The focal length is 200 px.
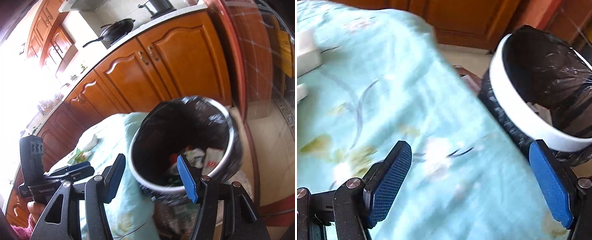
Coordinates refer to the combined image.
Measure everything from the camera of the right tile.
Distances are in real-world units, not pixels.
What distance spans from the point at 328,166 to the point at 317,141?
0.088ft

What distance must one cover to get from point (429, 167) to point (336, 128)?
95mm

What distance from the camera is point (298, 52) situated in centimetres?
16.9

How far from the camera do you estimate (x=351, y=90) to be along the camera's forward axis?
19.8 cm

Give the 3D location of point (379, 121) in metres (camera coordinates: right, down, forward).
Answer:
(-0.062, 0.003, 0.189)

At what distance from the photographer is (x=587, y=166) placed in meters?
0.800

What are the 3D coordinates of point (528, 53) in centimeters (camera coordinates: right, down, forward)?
(14.2, -11.0, 30.7)

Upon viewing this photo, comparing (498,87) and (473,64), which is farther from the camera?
(473,64)

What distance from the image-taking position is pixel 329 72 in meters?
0.201

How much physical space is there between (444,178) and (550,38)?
0.272 metres

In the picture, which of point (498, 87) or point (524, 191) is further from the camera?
point (498, 87)

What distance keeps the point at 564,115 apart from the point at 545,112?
0.045 m

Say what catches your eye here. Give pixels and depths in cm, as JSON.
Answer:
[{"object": "bin", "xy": [511, 101], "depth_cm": 21.4}, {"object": "teal tablecloth", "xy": [419, 91], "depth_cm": 21.6}]

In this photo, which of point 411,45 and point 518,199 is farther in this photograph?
point 411,45

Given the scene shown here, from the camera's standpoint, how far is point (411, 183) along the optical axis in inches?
6.60

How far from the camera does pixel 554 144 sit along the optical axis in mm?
207

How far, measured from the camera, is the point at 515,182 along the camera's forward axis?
18.5 centimetres

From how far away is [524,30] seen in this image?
10.39 inches
